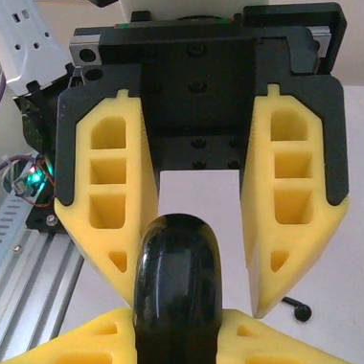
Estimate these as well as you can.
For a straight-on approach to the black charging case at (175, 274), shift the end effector 0.1 centimetres left and 2.2 centimetres up.
